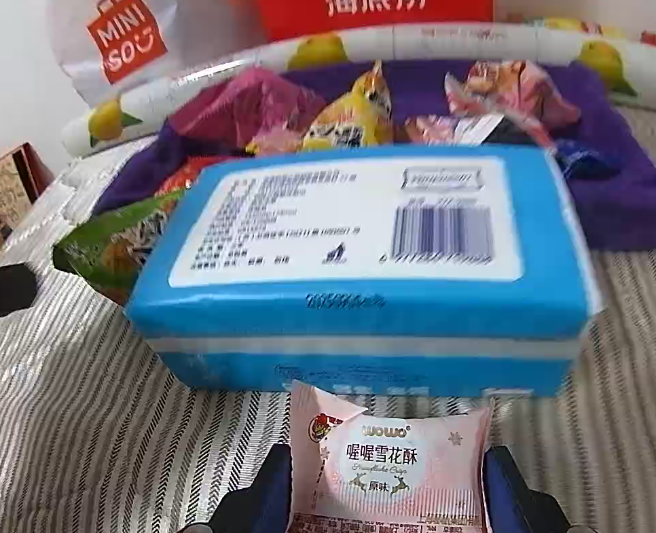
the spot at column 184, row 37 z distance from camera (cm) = 37
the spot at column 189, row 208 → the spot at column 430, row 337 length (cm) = 11
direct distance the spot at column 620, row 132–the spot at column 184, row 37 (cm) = 40
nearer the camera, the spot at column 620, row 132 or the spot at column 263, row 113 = spot at column 620, row 132
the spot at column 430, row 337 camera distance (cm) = 12
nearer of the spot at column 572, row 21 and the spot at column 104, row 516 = spot at column 104, row 516
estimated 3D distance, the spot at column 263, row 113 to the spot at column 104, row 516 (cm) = 27
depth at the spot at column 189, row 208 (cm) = 17
